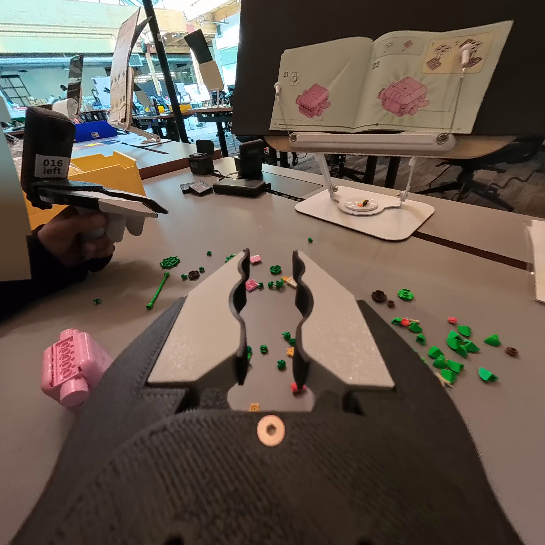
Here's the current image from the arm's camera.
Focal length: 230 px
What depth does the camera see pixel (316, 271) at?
111 millimeters

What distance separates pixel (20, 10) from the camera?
3800 millimeters

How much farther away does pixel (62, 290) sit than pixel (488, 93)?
86 millimeters

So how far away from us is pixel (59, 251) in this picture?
307 millimeters

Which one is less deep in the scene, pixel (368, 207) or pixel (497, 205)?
Pixel (368, 207)

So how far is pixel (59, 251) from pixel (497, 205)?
2662 millimeters

